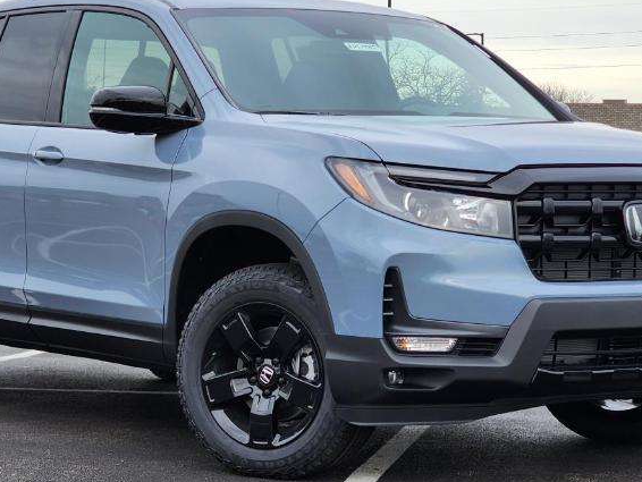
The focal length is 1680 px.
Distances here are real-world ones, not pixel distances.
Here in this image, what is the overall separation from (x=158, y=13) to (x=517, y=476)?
2574 millimetres

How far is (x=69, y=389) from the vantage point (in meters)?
9.54

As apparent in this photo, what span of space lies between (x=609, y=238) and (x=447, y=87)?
1680 mm

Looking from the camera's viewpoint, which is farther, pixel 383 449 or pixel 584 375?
pixel 383 449

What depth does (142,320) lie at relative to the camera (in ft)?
23.4

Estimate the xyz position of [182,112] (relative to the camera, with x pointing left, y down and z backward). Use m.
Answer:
(0.59, -0.54, -7.08)

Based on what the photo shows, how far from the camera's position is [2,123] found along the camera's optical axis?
8.05 m

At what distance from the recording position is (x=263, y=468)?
6.56 meters

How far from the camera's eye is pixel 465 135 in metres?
6.37

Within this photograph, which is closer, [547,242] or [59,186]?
[547,242]

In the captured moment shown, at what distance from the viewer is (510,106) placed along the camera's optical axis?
771 cm

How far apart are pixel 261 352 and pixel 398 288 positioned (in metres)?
0.78

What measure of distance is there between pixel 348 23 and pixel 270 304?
6.15 feet

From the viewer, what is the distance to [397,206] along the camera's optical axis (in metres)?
6.15

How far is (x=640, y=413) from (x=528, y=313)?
1.83 meters

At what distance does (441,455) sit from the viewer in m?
7.29

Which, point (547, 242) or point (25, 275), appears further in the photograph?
point (25, 275)

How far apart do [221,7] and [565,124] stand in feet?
5.40

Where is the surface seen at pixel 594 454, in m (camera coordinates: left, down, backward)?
(-1.21, 0.94, -7.42)

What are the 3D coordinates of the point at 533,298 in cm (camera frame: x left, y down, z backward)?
(-76, 21, -606)

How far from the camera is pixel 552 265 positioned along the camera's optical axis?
622 centimetres
